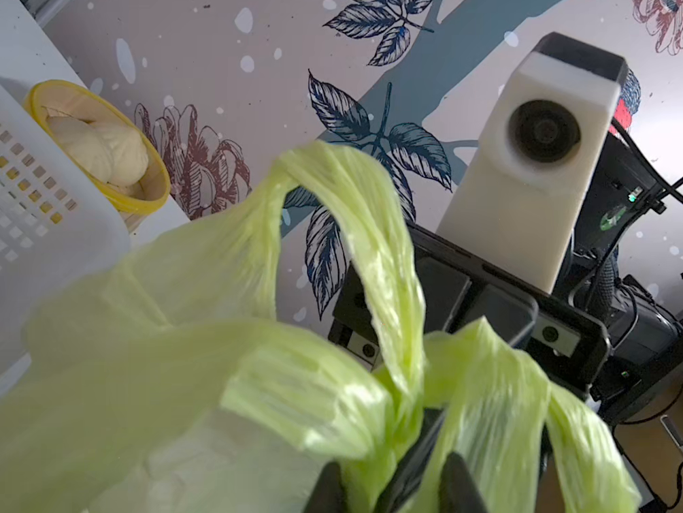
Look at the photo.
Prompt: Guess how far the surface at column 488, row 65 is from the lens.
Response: 67 cm or so.

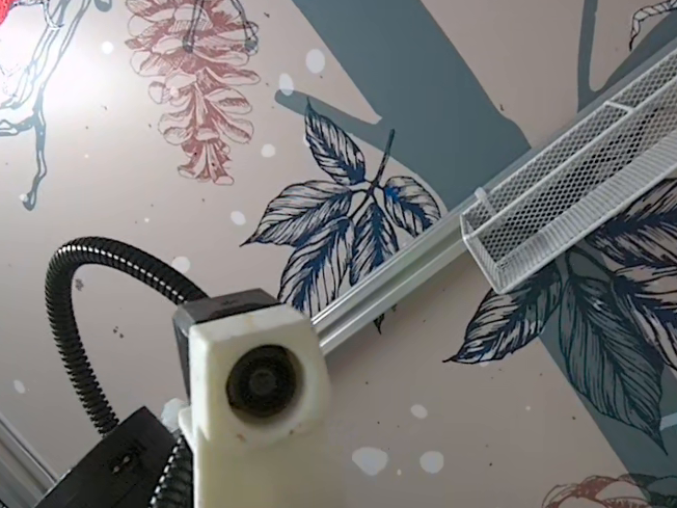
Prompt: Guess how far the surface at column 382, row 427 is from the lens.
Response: 67 cm or so.

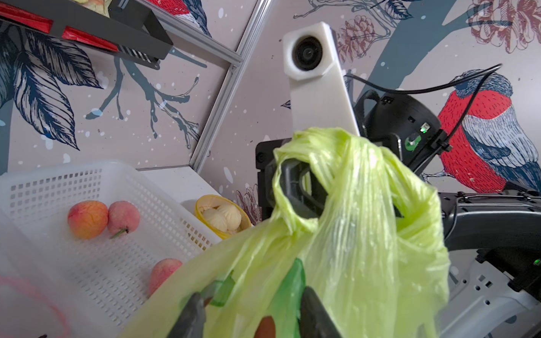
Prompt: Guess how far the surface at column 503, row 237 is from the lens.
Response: 31 cm or so.

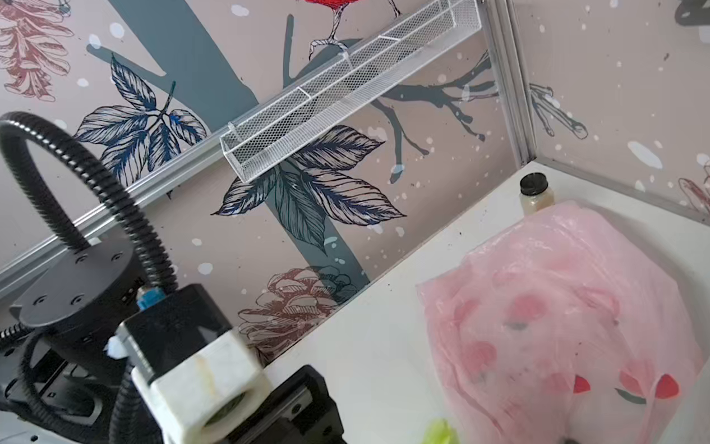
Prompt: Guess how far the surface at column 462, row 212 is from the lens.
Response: 88 cm or so.

